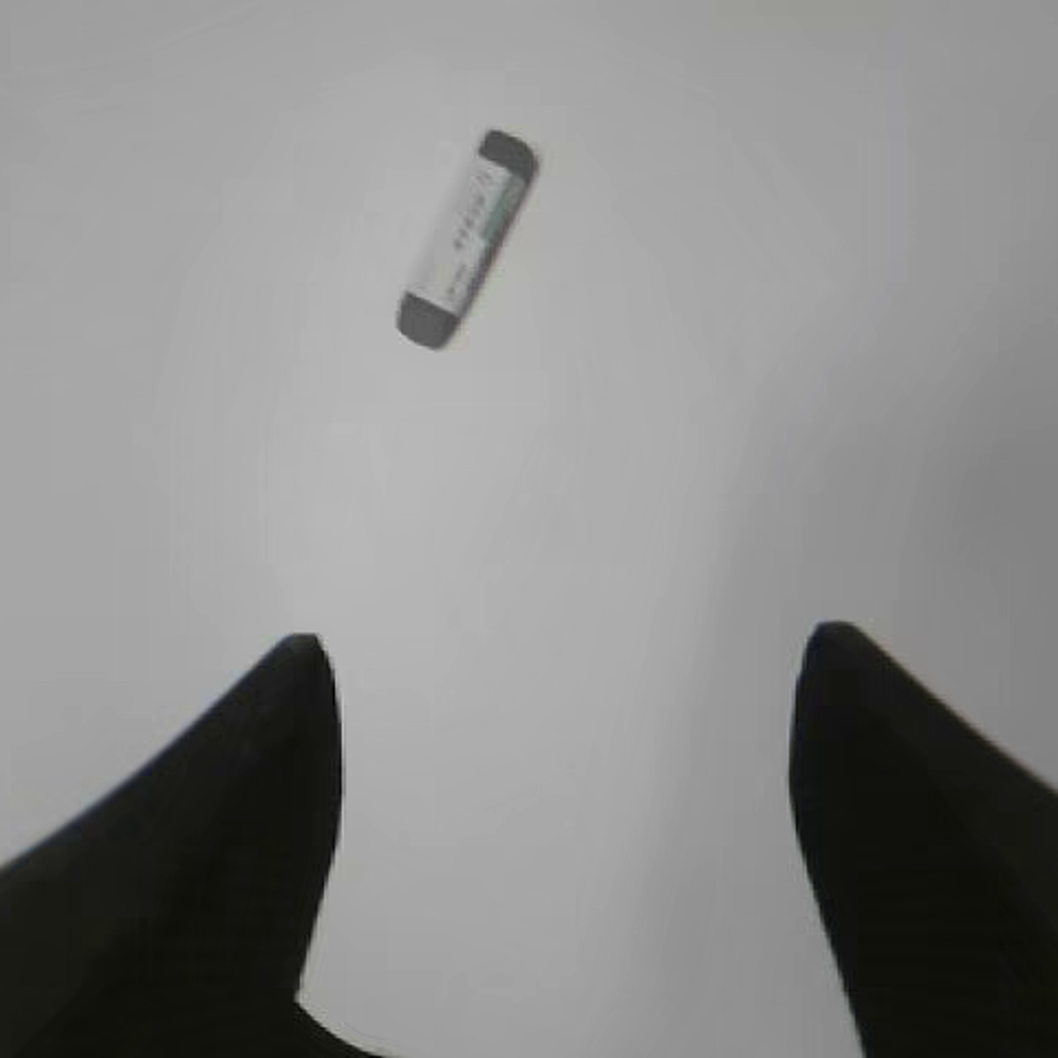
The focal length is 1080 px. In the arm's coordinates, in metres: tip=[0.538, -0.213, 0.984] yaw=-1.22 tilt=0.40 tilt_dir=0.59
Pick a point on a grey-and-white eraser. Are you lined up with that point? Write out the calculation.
Grey-and-white eraser: at (470, 232)
Going straight down, the gripper lands at: (625, 550)
Offset right in the picture ≈ -0.044 m
Offset up in the picture ≈ 0.092 m
Picture right, in the arm's axes = (cos(yaw), sin(yaw)) = (cos(-1.22), sin(-1.22)) = (0.344, -0.939)
Picture up, in the arm's axes = (-sin(yaw), cos(yaw)) = (0.939, 0.344)
Move = offset right * picture right + offset up * picture up = -0.044 * (0.344, -0.939) + 0.092 * (0.939, 0.344) = (0.071, 0.073) m
New position = tip + move = (0.538, -0.213) + (0.071, 0.073) = (0.609, -0.140) m
Length of the move = sqrt(0.071^2 + 0.073^2) = 0.102 m
Lined up (within 0.02 m)? 0.102 >= 0.02, so no
